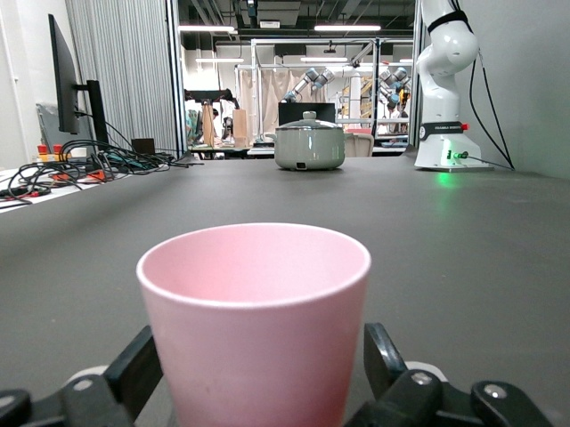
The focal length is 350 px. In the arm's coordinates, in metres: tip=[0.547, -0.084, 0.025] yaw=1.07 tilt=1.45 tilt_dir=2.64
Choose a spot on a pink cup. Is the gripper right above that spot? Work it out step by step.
Pink cup: pixel (254, 304)
Going straight down, the gripper lands at: (266, 347)
Gap right in the image ≈ 0.005 m, ignoring height (the point only appears left of the landing spot because of the viewpoint)
Gap up in the image ≈ -0.074 m, ignoring height (the point only appears above the landing spot because of the viewpoint)
Image right, in the arm's axes = (cos(yaw), sin(yaw)) = (cos(1.07), sin(1.07)) = (0.480, 0.877)
Image up, in the arm's axes = (-sin(yaw), cos(yaw)) = (-0.877, 0.480)
Move = gap right · image right + gap up · image up = 0.005 · (0.480, 0.877) + (-0.074) · (-0.877, 0.480) = (0.067, -0.031) m
Target = tip + move = (0.547, -0.084) + (0.067, -0.031) = (0.614, -0.115) m
Distance to move = √(0.067² + (-0.031)²) = 0.074 m
Lined up (within 0.02 m)? 0.074 ≥ 0.02, so no
